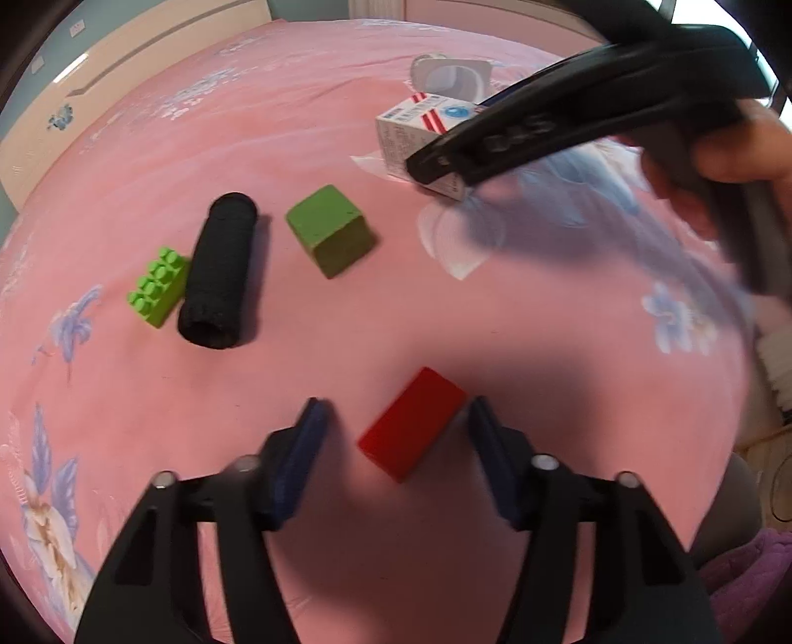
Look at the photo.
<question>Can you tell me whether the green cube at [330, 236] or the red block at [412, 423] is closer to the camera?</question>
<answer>red block</answer>
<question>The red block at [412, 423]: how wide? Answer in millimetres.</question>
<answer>20</answer>
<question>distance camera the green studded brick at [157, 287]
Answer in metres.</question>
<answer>0.126</answer>
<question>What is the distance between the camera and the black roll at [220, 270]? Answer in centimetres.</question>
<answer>12.3</answer>
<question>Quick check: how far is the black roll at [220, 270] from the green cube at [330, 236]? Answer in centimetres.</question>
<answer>5.6</answer>
